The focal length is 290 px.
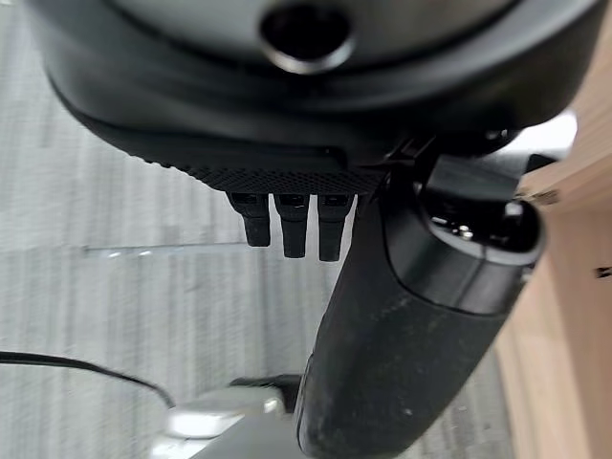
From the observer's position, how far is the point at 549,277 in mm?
601

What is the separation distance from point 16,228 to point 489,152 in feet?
2.62

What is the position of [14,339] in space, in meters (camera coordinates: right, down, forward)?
(-0.544, 0.178, 0.514)

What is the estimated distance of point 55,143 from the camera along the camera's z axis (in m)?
0.61

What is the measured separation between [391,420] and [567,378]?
2.346 feet

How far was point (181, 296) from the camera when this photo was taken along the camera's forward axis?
22.39 inches

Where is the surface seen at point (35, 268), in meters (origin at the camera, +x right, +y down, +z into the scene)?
(-0.534, 0.052, 0.547)

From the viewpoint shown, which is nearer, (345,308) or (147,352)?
(345,308)

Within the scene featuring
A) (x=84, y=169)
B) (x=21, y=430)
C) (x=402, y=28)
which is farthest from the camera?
(x=84, y=169)

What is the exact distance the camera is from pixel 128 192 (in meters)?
0.60

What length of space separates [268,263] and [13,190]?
526 millimetres

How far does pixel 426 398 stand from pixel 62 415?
69.0 cm

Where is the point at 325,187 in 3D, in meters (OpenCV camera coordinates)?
(0.002, -0.016, 0.085)

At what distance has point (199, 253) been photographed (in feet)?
1.94

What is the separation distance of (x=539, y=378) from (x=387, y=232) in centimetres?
70.2

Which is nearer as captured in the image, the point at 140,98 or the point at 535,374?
the point at 140,98

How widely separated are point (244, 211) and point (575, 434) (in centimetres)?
76.1

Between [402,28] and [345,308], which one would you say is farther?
[345,308]

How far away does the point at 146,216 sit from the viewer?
597 millimetres

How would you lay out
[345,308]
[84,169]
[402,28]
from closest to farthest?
[402,28], [345,308], [84,169]

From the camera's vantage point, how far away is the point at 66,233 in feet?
1.86

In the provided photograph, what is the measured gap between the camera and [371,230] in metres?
0.06

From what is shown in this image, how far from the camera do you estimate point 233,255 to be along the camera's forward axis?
600 millimetres
